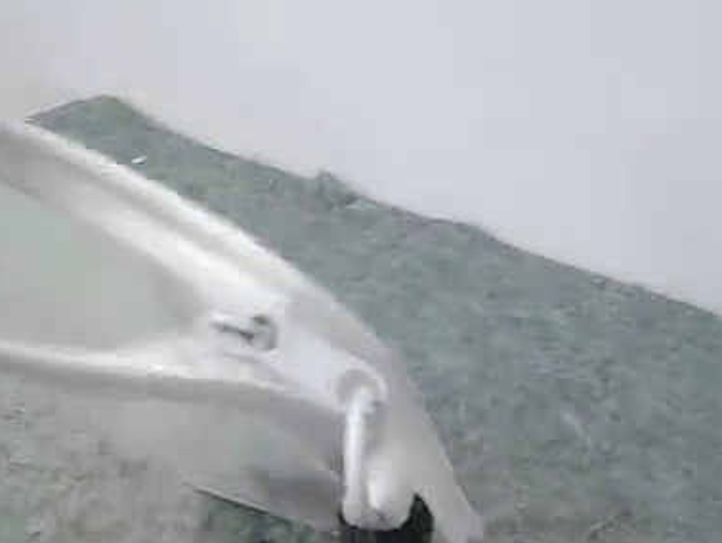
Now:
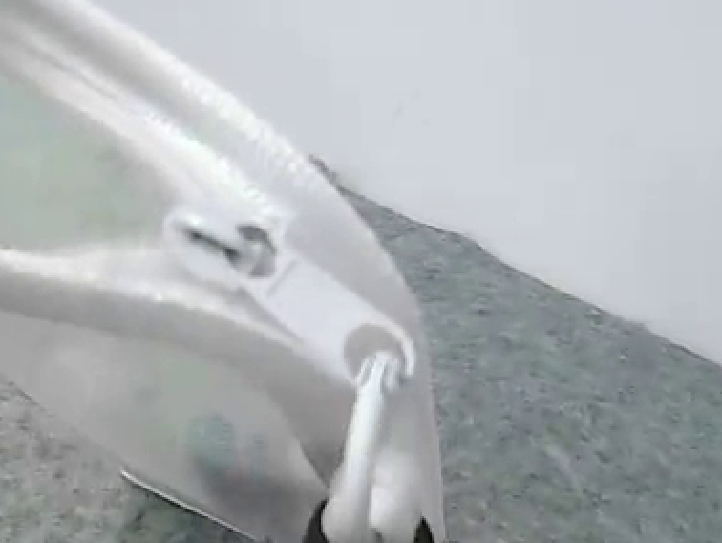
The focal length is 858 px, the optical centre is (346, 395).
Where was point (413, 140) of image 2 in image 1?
[411, 144]
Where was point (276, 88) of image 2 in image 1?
[281, 112]
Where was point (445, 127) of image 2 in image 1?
[439, 128]
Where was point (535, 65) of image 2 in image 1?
[512, 65]
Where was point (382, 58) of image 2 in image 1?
[373, 74]
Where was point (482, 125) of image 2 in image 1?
[471, 123]
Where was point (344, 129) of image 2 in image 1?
[348, 141]
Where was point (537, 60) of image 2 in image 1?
[513, 60]
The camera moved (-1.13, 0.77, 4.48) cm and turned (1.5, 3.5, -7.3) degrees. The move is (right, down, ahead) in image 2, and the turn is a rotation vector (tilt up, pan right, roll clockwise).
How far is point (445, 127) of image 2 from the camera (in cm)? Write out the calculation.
In image 1: (439, 128)
Lens distortion: small
Corrected for the turn = (439, 128) rotated by (-1.5, -3.5, 7.3) degrees = (417, 164)
Shift in y = 164 - 127 = 37 px
Pixels from centre = 164 - 395 = -231 px
Depth = (focal length × move down - pixels from centre × move ahead) / shift = (858 × 0.77 - (-231) × 4.48) / 37 = (660.66 - (-1034.88)) / 37 = 1695.54 / 37 = 45.8 cm
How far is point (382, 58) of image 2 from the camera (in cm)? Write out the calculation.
In image 1: (373, 74)
Lens distortion: small
Corrected for the turn = (373, 74) rotated by (-1.5, -3.5, 7.3) degrees = (359, 102)
Shift in y = 102 - 58 = 44 px
Pixels from centre = 102 - 395 = -293 px
Depth = (focal length × move down - pixels from centre × move ahead) / shift = (858 × 0.77 - (-293) × 4.48) / 44 = (660.66 - (-1312.64)) / 44 = 1973.3 / 44 = 44.8 cm
